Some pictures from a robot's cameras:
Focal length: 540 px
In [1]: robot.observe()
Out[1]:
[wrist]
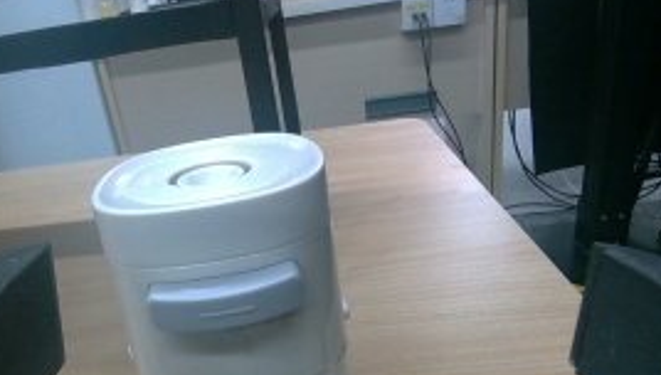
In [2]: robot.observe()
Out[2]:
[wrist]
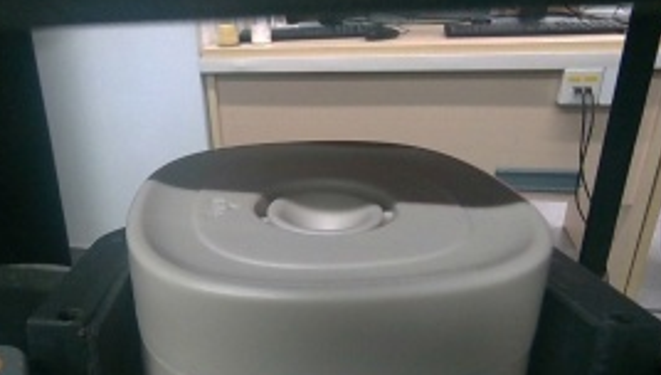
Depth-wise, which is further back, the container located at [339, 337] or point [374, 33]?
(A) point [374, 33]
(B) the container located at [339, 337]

A

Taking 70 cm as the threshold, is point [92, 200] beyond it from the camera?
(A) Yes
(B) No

A

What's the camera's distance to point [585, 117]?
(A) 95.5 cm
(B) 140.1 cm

B

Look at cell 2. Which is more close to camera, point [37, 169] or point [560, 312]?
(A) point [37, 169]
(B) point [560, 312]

B

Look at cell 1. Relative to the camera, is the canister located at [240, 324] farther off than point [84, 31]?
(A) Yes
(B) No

B

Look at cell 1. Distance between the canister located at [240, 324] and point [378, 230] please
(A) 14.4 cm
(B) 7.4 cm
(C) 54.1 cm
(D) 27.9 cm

D

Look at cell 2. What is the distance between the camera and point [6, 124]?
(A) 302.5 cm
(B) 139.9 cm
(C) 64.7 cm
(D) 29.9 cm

B

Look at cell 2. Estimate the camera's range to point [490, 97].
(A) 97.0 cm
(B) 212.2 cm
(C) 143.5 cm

C

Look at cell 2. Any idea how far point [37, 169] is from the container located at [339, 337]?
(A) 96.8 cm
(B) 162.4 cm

B

